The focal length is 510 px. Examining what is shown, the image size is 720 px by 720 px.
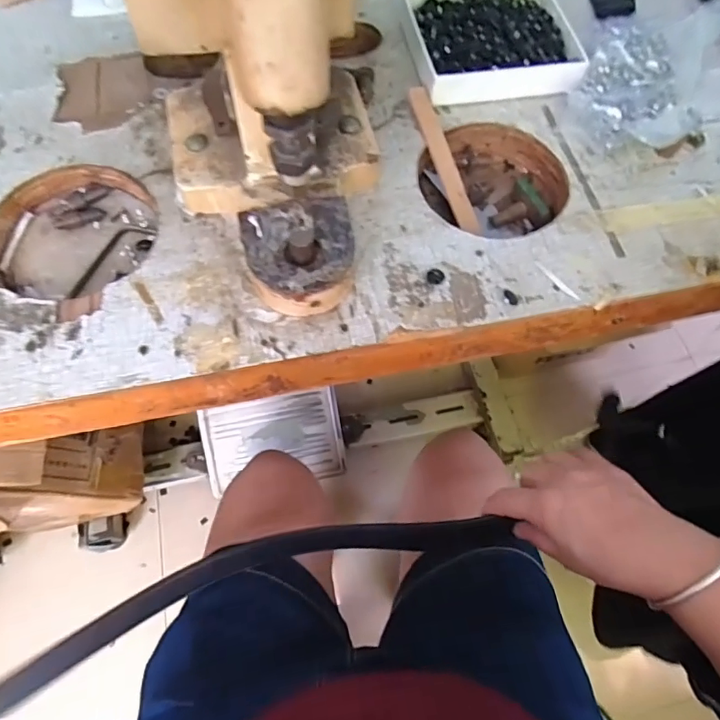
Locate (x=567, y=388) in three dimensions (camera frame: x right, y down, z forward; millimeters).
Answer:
(442, 61, 1081)

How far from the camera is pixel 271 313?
13.01 inches

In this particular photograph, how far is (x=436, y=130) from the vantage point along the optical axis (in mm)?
404

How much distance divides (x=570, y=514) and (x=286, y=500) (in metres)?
0.35

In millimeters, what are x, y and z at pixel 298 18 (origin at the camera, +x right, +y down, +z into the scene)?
(-21, -119, 177)

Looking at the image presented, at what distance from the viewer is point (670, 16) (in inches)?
18.06

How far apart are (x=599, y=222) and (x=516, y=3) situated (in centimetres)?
22.6

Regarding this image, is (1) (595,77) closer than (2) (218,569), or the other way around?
(1) (595,77)

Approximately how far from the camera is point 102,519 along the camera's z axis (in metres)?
0.91

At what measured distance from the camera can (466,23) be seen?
1.381ft

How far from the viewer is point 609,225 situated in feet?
1.23

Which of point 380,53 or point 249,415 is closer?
point 380,53

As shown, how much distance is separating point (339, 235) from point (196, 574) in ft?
1.11

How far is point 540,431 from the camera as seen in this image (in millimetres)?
1065

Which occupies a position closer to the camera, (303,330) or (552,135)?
(303,330)

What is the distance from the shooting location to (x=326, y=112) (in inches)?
14.85

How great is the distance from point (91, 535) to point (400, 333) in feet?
2.69

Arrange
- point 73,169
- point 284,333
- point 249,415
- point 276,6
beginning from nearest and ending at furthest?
point 276,6 → point 284,333 → point 73,169 → point 249,415

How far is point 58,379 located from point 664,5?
0.60 meters

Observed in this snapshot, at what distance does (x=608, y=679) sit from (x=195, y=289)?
97.6 cm

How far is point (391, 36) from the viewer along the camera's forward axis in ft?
1.49

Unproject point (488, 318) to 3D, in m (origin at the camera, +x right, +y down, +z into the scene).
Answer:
(0.085, -0.028, 0.336)

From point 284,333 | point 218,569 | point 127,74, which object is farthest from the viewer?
point 218,569
